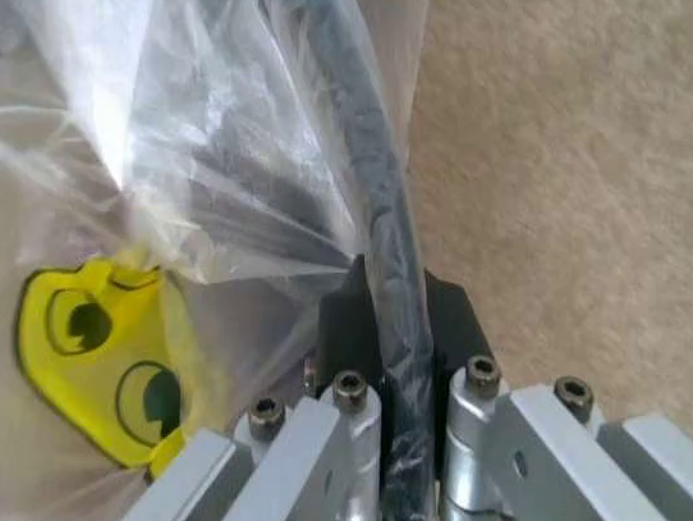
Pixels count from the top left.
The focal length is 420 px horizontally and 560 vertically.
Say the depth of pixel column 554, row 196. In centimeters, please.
33.1 centimetres
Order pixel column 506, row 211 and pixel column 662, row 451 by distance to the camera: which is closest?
Pixel column 662, row 451
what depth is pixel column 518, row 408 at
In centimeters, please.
7.7 centimetres
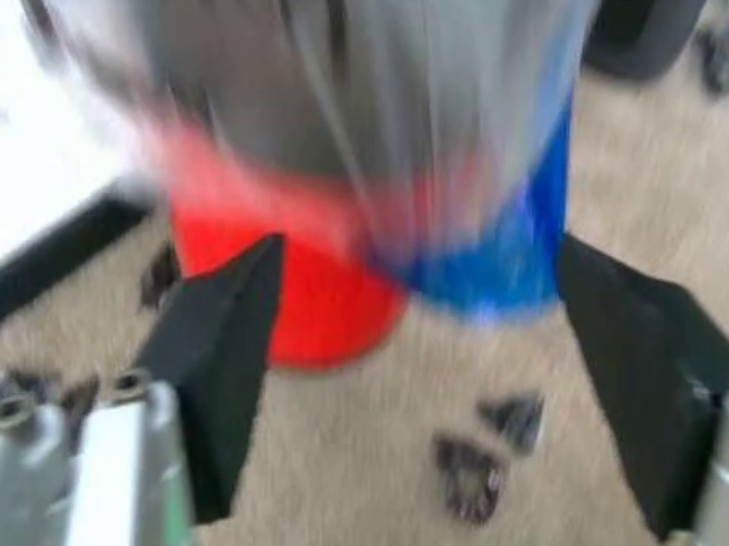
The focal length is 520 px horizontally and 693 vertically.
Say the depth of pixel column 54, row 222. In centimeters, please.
49.7 centimetres
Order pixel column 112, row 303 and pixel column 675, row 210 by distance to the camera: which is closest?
Pixel column 112, row 303
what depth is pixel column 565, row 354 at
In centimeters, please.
52.8 centimetres
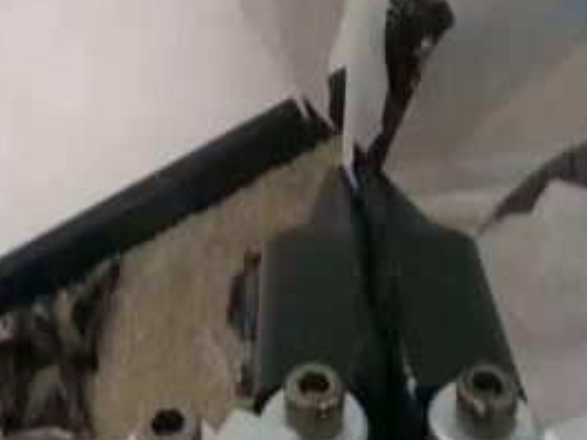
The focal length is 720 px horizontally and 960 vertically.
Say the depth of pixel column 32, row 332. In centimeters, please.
50.6 centimetres
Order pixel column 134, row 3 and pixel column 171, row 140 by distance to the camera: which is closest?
Pixel column 134, row 3
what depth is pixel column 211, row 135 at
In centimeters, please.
49.8 centimetres
